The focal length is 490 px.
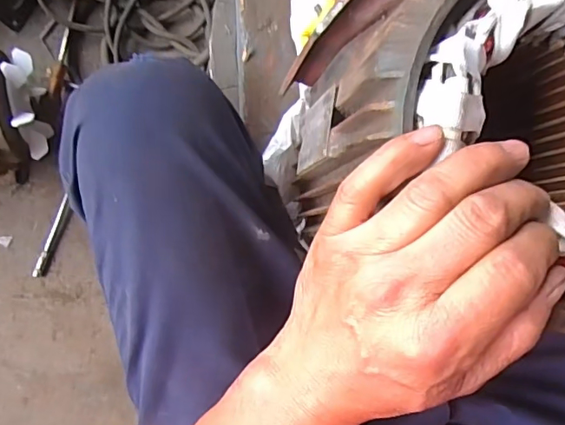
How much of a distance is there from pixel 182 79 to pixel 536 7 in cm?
19.1

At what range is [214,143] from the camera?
316mm

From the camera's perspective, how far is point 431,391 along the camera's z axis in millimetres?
194

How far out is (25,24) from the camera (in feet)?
2.319

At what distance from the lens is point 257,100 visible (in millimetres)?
416

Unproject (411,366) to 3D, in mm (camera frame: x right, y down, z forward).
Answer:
(49, 60, 186)

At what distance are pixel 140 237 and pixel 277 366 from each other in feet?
0.389

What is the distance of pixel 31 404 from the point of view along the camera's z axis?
2.259 feet

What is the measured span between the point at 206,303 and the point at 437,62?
18.6 cm

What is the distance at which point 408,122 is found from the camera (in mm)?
216

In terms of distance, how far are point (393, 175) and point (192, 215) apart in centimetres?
14.1

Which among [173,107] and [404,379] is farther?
[173,107]

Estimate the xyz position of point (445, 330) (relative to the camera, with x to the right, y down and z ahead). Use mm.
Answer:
(60, 45, 183)

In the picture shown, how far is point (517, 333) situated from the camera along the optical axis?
20.0 centimetres

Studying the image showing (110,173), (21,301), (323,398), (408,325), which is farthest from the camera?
(21,301)

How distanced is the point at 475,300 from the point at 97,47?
2.268 feet

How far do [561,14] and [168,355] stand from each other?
0.272 m

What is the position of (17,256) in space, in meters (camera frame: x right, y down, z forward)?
(-0.403, 0.068, 0.700)

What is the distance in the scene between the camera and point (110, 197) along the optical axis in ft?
0.986

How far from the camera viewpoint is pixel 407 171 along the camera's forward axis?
20.5 centimetres

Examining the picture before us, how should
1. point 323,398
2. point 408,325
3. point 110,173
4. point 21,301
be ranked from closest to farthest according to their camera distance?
point 408,325 < point 323,398 < point 110,173 < point 21,301

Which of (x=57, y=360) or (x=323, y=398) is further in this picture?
(x=57, y=360)
